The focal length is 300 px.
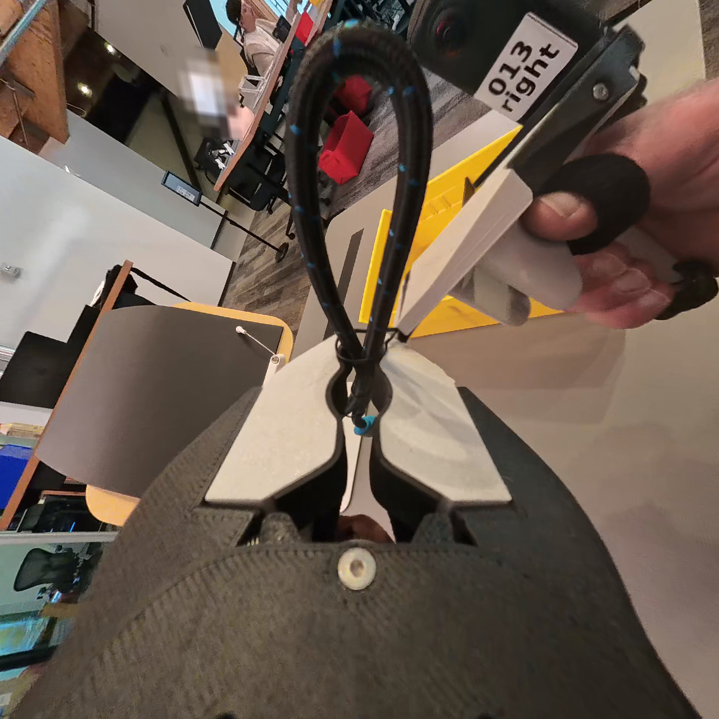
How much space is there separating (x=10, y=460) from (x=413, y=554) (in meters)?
1.84

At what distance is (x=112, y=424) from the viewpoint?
0.46m

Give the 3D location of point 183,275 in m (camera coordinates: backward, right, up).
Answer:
(-4.296, -2.509, 1.192)

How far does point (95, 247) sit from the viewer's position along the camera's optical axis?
12.152ft

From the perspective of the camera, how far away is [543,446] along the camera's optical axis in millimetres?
317

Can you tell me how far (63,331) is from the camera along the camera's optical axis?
11.408ft

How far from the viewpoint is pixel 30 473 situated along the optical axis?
1.20m

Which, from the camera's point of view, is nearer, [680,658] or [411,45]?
[411,45]

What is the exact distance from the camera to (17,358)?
1.33 metres

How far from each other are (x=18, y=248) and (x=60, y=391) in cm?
326.6

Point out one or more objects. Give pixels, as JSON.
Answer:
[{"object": "folded black braided hdmi cable", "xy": [404, 187]}, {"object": "thin tie", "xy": [352, 356]}]

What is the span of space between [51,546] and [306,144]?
7.32m

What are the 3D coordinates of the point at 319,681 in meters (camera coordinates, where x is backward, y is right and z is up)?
(-0.038, -0.005, -0.041)

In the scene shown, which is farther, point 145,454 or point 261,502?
point 145,454

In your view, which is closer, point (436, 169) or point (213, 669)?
point (213, 669)

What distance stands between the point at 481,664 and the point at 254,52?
335.9 cm

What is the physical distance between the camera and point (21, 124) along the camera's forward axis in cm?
465.9

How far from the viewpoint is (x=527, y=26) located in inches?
5.47
